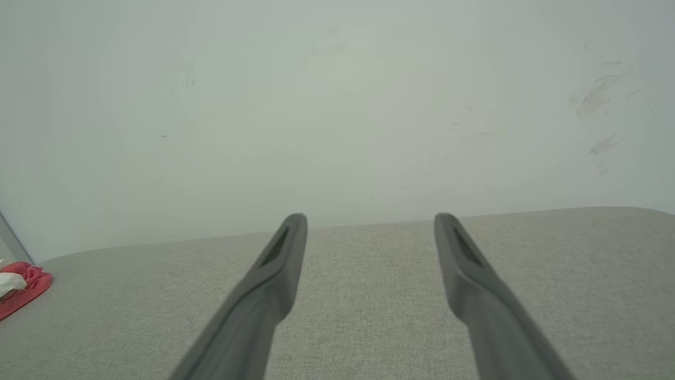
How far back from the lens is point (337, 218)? 712 millimeters
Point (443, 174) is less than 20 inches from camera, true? no
